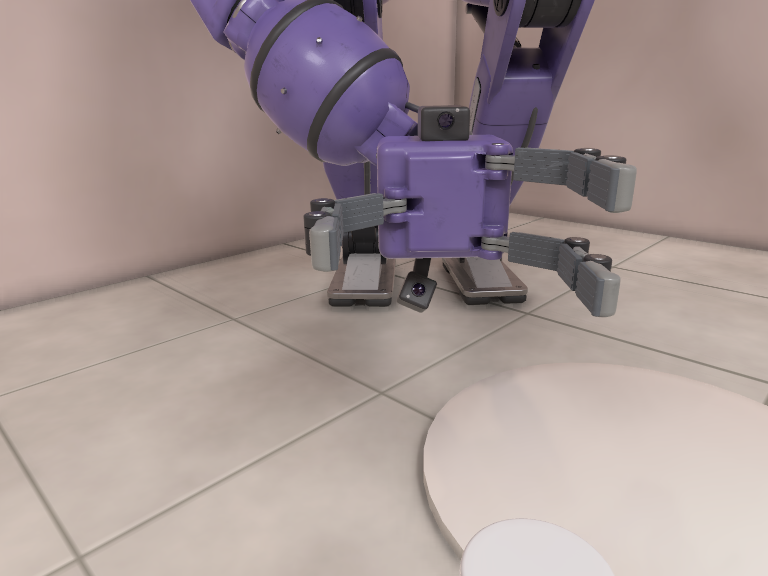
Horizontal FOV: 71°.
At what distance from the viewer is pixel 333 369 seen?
2.048 ft

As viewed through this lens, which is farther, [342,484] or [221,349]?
[221,349]

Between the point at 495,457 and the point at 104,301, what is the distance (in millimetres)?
688

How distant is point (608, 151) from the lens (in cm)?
122.1

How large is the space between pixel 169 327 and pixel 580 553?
71.4cm

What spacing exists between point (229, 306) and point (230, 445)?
14.25 inches

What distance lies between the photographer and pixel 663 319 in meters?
0.746

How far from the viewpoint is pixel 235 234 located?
3.547 ft

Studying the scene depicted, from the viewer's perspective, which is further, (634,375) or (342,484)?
(634,375)

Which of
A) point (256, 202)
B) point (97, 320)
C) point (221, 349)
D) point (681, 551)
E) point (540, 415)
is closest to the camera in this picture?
point (681, 551)

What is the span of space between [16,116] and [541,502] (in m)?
0.860

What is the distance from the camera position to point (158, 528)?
0.397m

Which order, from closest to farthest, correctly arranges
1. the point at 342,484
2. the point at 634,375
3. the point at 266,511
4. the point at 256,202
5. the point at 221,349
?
the point at 266,511
the point at 342,484
the point at 634,375
the point at 221,349
the point at 256,202

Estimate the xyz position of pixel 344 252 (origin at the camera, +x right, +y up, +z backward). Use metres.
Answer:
(-0.066, 0.059, -0.890)

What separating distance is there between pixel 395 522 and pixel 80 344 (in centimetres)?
51.5

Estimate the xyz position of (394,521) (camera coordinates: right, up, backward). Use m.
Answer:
(0.008, -0.174, -0.399)

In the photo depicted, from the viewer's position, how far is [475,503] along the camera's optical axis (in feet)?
1.271

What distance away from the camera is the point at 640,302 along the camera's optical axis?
2.652ft

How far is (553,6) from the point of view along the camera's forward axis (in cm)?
55.5

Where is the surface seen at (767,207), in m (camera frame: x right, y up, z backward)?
(0.744, 0.156, -1.038)

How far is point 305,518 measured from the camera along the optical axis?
404 millimetres

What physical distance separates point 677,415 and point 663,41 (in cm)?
92.1

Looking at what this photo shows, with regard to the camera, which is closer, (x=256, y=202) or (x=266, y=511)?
(x=266, y=511)
